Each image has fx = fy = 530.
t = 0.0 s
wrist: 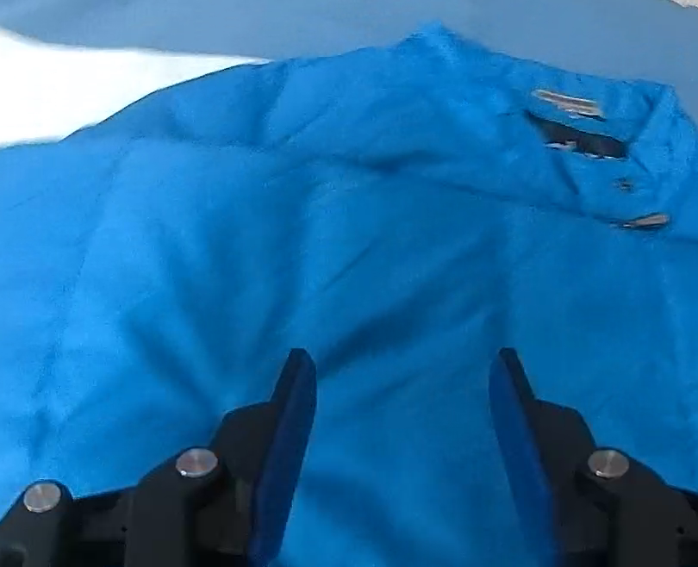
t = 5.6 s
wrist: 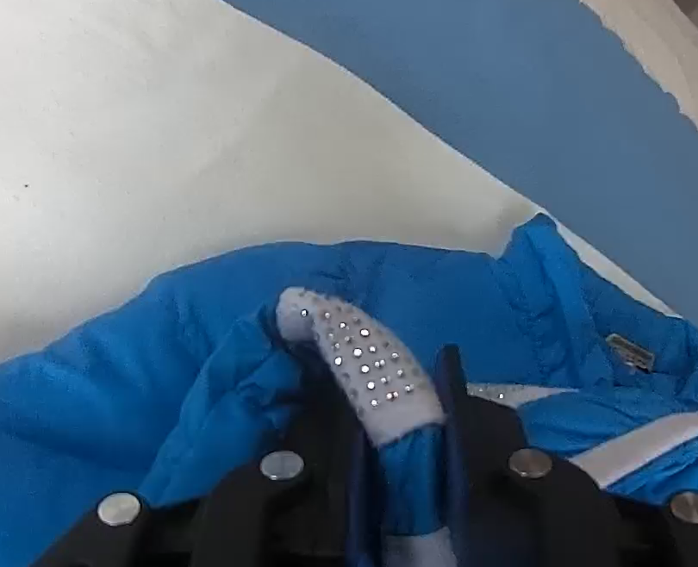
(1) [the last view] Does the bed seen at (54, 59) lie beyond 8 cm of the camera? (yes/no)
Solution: yes
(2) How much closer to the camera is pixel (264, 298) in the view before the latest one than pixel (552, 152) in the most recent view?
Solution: 10.9 cm
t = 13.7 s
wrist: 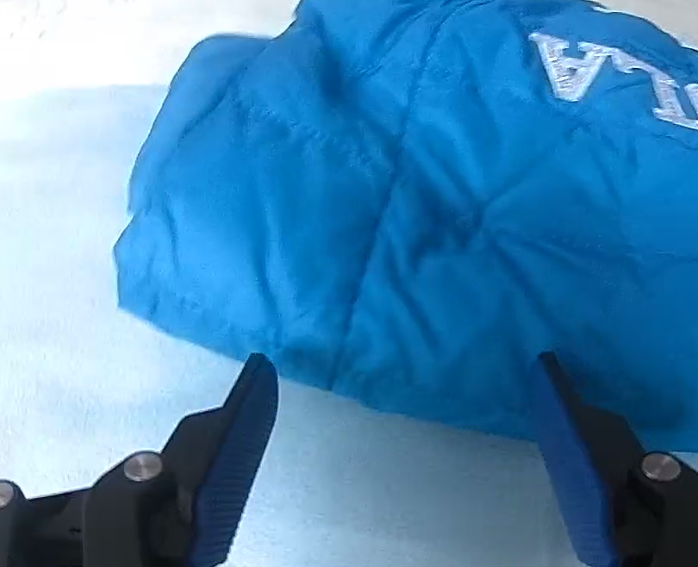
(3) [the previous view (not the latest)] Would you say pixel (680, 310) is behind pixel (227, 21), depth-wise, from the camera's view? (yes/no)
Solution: yes
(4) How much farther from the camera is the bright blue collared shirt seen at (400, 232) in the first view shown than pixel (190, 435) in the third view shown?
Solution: 10.3 cm
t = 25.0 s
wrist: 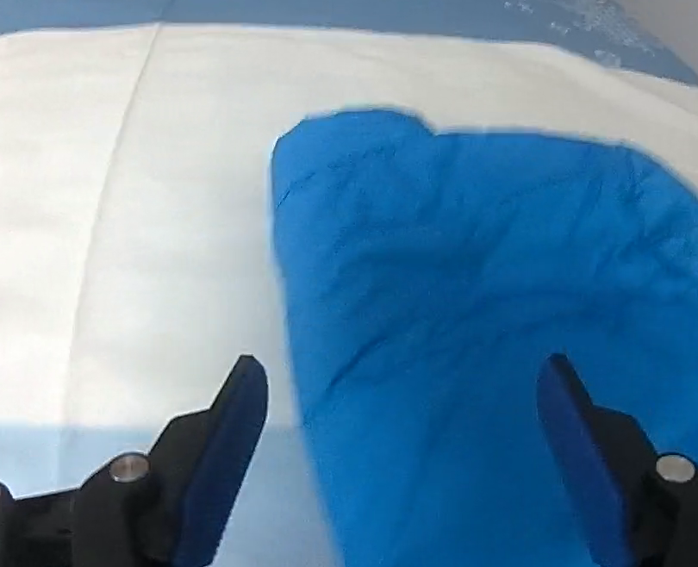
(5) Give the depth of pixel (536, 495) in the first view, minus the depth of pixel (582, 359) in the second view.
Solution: -13.0 cm
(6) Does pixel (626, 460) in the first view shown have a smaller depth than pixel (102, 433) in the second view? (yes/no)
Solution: yes
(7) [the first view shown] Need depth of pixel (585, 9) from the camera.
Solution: 38.1 cm
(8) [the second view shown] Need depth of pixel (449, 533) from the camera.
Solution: 8.5 cm
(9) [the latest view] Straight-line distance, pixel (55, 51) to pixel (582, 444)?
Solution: 44.8 cm
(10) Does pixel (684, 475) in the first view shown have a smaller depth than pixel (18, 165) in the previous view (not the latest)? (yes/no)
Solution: yes
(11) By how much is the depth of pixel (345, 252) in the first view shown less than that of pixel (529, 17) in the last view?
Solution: 34.6 cm
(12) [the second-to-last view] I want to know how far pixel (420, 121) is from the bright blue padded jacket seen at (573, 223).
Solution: 6.5 cm
